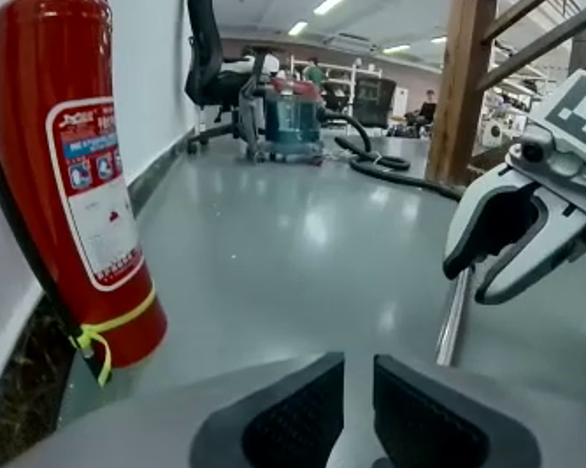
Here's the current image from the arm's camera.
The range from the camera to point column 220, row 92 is one hundred forty-five centimetres.
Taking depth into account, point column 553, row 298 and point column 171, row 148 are one hundred fifty-seven centimetres apart.
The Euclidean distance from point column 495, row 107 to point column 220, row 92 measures four hundred twenty-four centimetres.
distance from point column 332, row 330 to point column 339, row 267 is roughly seventeen centimetres
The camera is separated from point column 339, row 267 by fifty-three centimetres.
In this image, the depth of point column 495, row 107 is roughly three hundred twenty-one centimetres.
